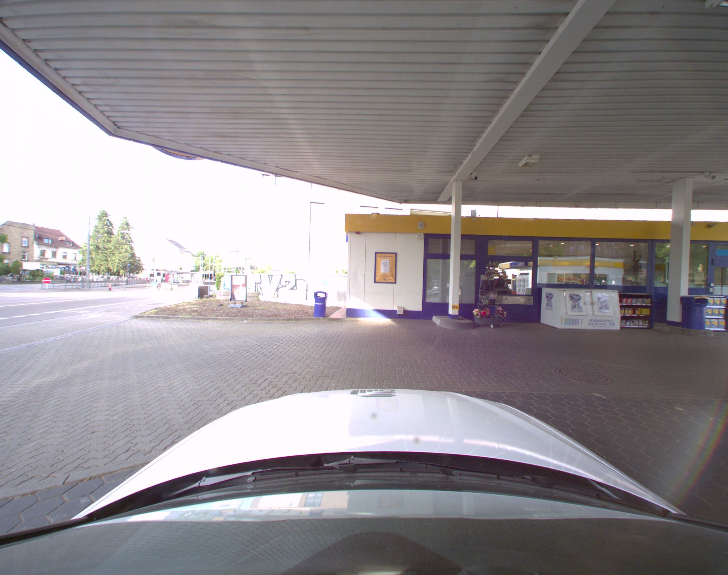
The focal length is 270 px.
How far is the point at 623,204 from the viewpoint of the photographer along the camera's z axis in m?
10.6

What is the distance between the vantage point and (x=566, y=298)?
8293mm

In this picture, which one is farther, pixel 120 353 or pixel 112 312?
pixel 112 312

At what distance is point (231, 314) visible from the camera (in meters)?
10.6

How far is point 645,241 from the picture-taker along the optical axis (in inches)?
358

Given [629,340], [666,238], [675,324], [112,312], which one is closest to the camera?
[629,340]

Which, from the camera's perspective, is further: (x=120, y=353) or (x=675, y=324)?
(x=675, y=324)

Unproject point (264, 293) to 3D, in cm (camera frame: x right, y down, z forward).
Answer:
(-704, 52, 1839)

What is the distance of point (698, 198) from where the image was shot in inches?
391

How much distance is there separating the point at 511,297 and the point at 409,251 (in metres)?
3.79

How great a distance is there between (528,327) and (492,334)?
6.22 feet

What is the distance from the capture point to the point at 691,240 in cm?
904

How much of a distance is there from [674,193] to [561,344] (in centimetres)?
669

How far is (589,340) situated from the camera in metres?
6.96

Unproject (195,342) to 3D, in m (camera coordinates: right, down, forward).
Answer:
(-4.33, 1.40, 6.77)

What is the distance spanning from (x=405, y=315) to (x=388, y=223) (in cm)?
317

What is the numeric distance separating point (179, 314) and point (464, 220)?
11458 millimetres

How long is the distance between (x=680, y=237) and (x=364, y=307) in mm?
9823

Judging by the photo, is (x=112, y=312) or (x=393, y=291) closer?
(x=393, y=291)

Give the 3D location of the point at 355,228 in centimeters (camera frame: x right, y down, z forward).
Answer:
(-48, -194, 929)

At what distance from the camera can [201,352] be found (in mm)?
5836

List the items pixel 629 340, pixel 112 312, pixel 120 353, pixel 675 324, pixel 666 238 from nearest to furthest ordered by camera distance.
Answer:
1. pixel 120 353
2. pixel 629 340
3. pixel 675 324
4. pixel 666 238
5. pixel 112 312

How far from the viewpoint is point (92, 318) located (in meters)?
11.6
